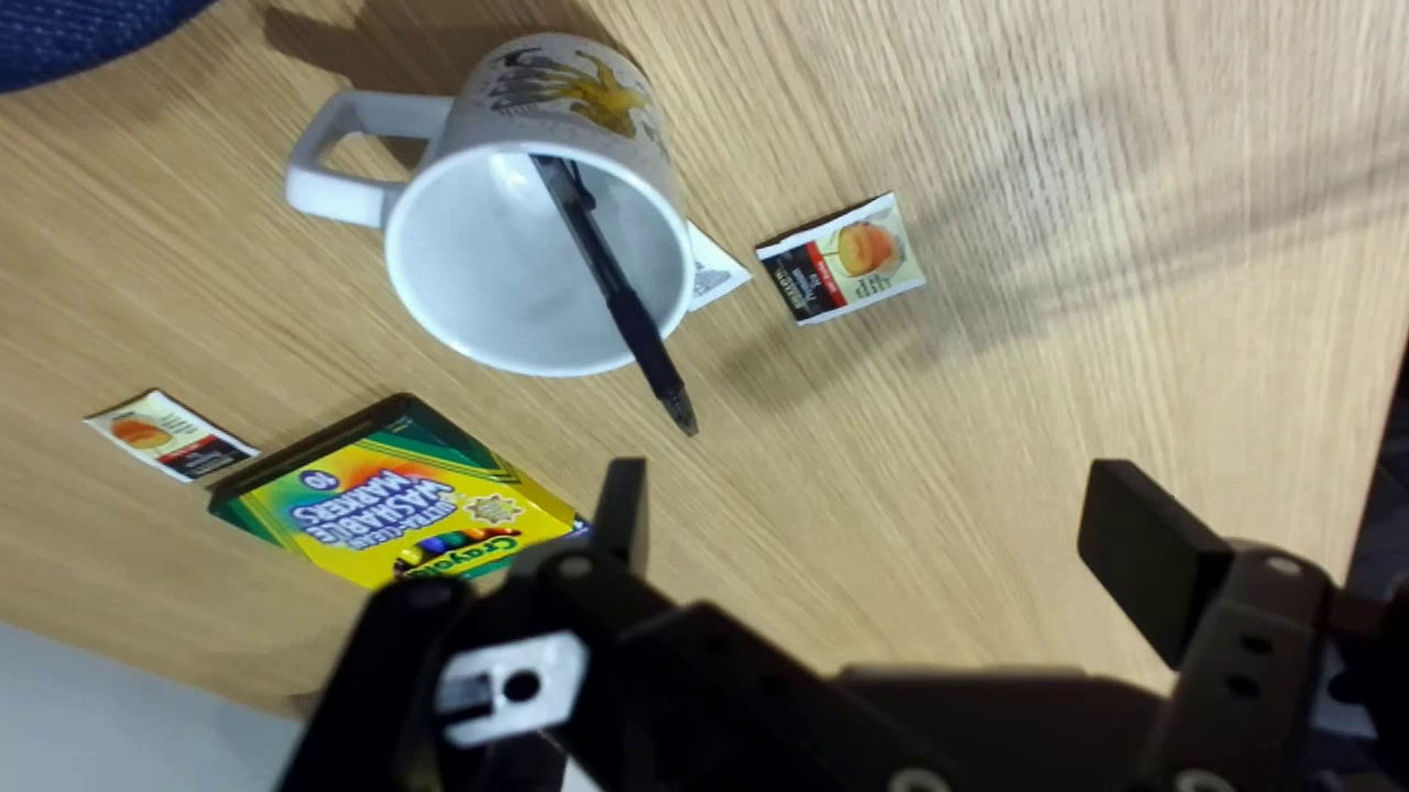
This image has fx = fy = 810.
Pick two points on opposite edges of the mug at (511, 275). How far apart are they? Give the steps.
Real size ≈ 9.4 cm
Edges: (455, 97), (542, 375)
Size in the image = sqrt((542 - 455)^2 + (375 - 97)^2) = 291 px
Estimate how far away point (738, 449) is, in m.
0.482
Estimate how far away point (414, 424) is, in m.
0.423
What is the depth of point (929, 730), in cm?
8.7
